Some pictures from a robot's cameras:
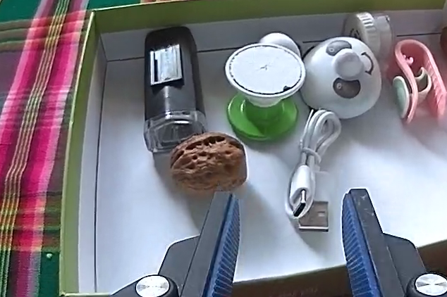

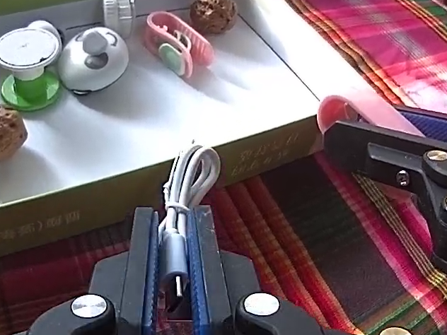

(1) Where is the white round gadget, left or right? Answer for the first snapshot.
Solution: right
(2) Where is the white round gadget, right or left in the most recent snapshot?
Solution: left
